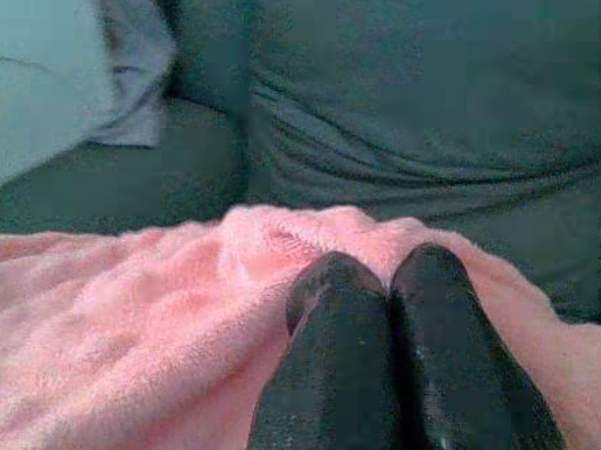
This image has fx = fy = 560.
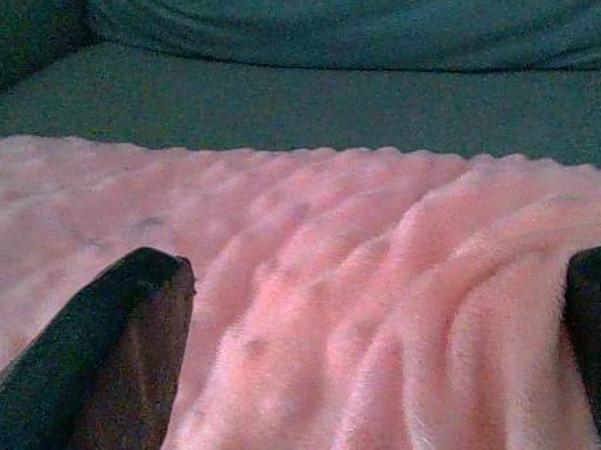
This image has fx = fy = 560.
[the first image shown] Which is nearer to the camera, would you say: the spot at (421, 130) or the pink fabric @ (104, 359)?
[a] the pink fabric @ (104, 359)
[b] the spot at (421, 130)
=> a
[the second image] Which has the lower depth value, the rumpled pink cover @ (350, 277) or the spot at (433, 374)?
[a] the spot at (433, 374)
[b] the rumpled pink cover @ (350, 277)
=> a
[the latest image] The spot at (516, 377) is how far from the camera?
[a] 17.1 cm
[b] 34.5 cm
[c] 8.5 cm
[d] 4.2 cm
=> c
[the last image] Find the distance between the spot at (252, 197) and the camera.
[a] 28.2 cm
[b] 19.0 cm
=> b
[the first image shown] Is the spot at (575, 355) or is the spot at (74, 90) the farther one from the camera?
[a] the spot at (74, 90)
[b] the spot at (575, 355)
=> a
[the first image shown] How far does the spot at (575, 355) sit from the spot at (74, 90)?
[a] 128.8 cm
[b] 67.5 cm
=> b
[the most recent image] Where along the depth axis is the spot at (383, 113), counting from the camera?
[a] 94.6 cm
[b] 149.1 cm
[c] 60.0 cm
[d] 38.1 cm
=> d
